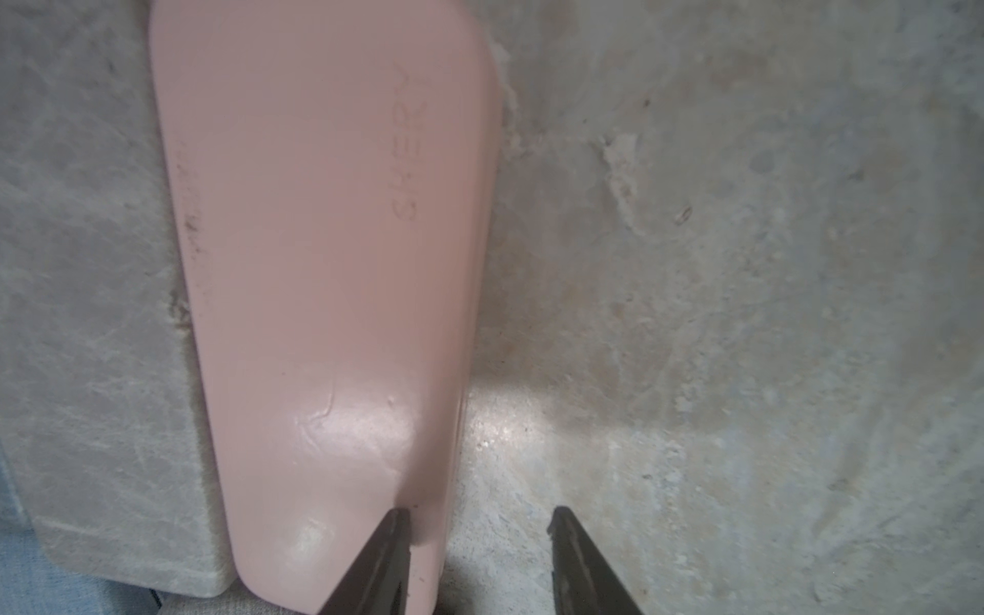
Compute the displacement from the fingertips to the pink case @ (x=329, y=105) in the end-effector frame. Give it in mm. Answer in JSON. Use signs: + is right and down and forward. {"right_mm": -30, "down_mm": -93, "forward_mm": 17}
